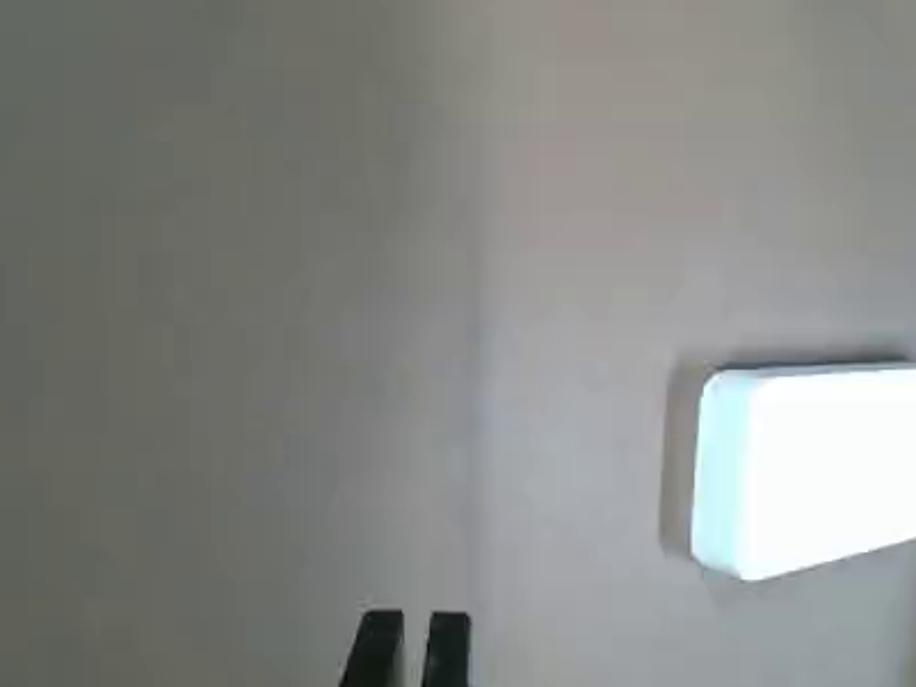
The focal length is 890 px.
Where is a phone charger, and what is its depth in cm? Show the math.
Location: (823, 464)
Edge pixels: (831, 366), (831, 560)
Size in pixels = 560 - 366 = 194 px
Physical size ≈ 9.0 cm
Depth = focal length · physical size / size in pixels = 890 · 9.0 / 194 = 41.3 cm
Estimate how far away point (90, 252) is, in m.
0.233
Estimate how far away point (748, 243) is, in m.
0.389
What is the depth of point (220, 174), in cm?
25.1
